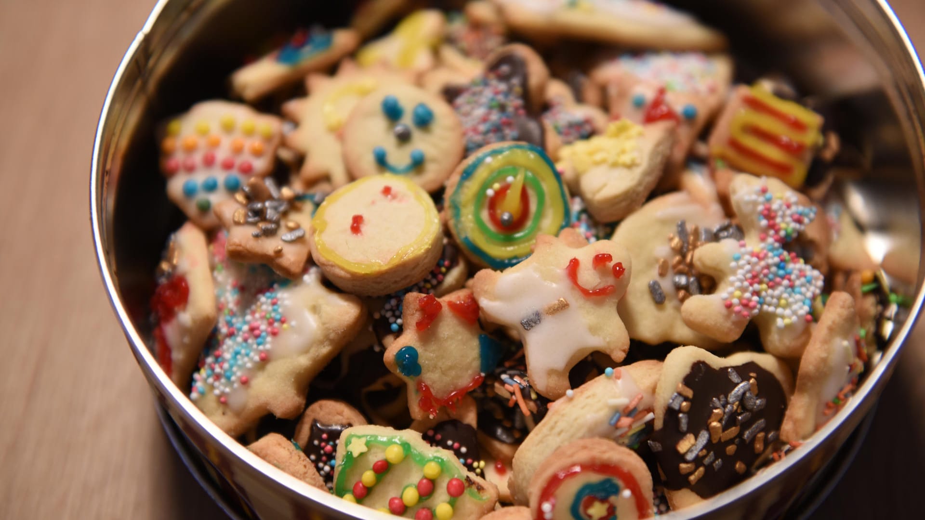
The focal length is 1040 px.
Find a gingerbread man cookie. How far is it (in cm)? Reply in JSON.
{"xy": [759, 272], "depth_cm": 29.5}
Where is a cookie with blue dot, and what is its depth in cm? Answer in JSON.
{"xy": [439, 351], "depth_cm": 28.9}
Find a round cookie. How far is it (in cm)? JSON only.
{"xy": [376, 235], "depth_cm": 29.0}
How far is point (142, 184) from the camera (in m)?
0.332
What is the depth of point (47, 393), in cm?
35.0
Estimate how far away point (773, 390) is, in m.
0.287
